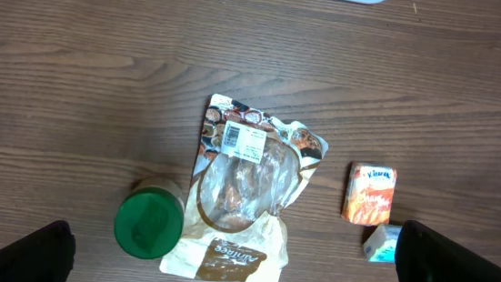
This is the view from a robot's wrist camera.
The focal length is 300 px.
A grasp on the green lid requires a jaw opening of about 63 millimetres.
The green lid sits 281 millimetres from the camera.
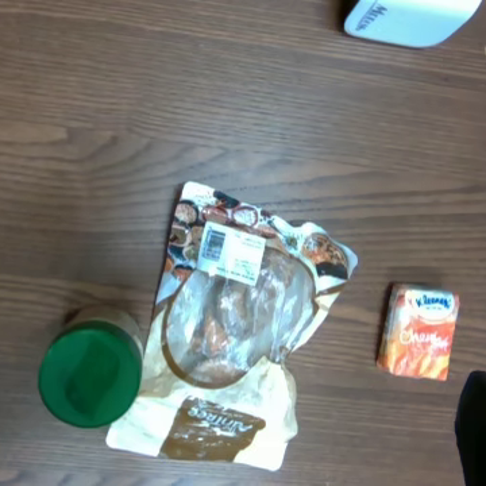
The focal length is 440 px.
A grasp on the label at (230, 249) requires a jaw opening of about 49 millimetres.
The label at (230, 249) sits 340 millimetres from the camera.
